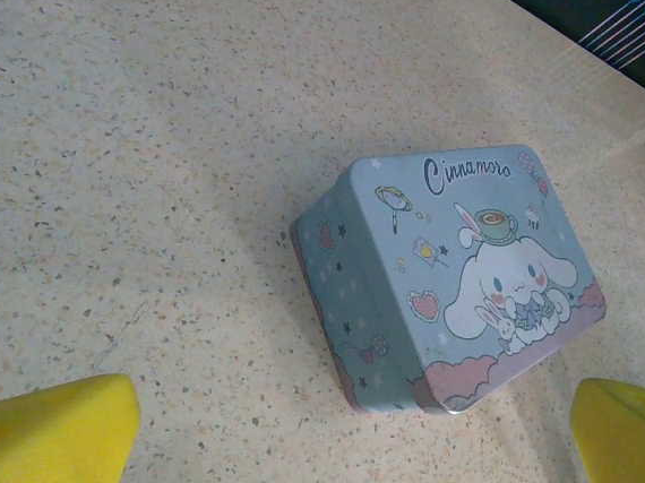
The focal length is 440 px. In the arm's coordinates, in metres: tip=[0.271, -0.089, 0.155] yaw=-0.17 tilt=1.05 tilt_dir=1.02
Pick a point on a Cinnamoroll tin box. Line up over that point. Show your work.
Cinnamoroll tin box: pixel (449, 284)
Where the gripper would land: (186, 429)
Offset right in the image ≈ 0.100 m
Offset up in the image ≈ 0.068 m
Image right, in the arm's axes = (cos(yaw), sin(yaw)) = (cos(-0.17), sin(-0.17)) = (0.986, -0.169)
Image up, in the arm's axes = (-sin(yaw), cos(yaw)) = (0.169, 0.986)
Move = offset right × image right + offset up × image up = 0.100 × (0.986, -0.169) + 0.068 × (0.169, 0.986) = (0.110, 0.050) m
Target = tip + move = (0.271, -0.089) + (0.110, 0.050) = (0.381, -0.039) m
Distance to move = √(0.110² + 0.050²) = 0.121 m
Lined up already (within 0.02 m)? 0.121 ≥ 0.02, so no
